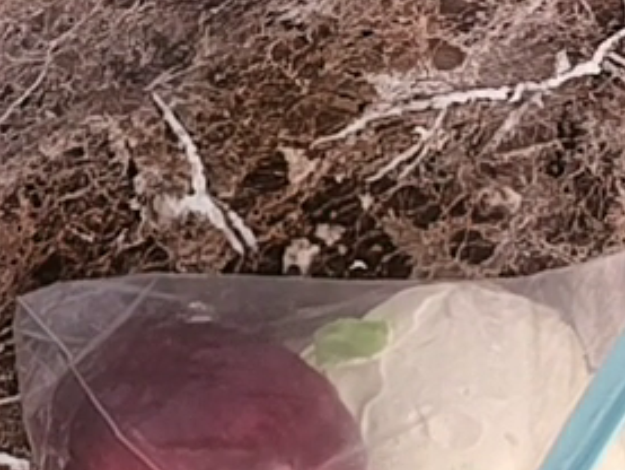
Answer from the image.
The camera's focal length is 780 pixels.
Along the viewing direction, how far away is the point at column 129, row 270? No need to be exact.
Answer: Approximately 27 cm.
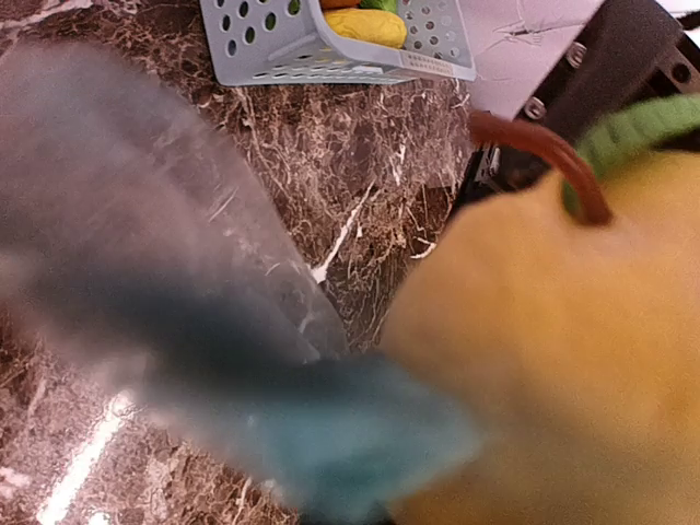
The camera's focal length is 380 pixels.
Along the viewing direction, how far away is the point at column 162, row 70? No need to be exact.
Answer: Approximately 16 cm.
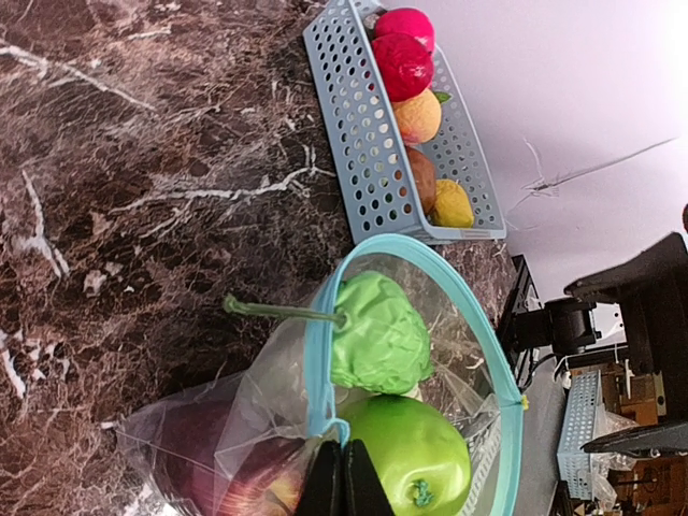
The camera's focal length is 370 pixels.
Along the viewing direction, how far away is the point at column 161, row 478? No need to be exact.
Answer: Approximately 16 cm.
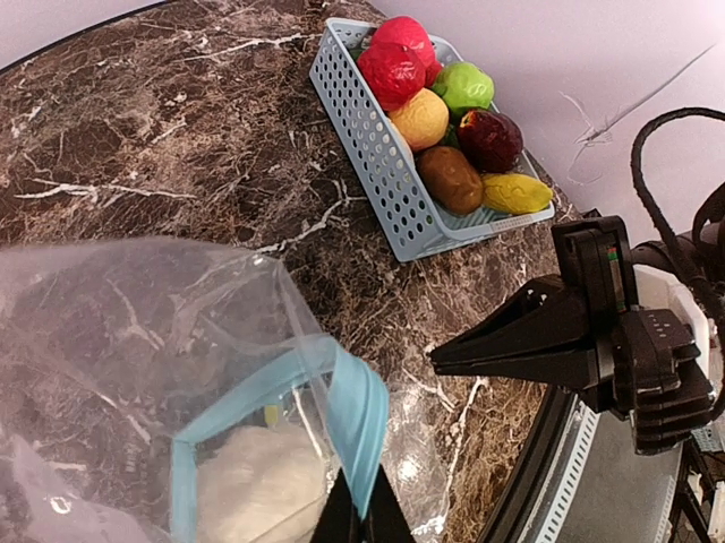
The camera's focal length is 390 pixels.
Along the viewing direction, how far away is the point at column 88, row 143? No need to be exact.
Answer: Approximately 29 cm.
